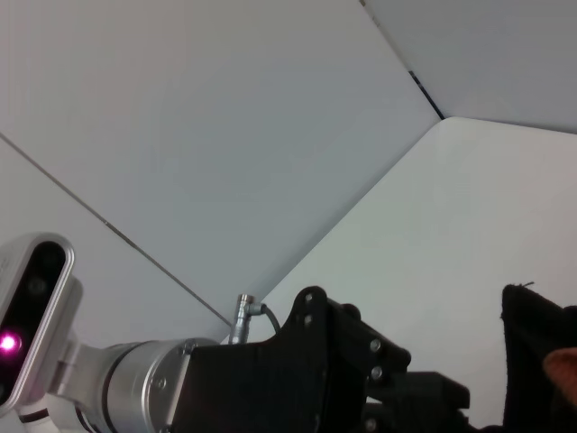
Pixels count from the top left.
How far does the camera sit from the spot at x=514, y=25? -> 0.52 metres
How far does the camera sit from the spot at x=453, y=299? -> 0.50 metres
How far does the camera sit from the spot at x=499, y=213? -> 0.54 metres
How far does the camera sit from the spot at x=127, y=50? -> 0.59 metres
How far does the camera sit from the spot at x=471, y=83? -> 0.65 metres
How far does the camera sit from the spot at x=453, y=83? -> 0.68 metres
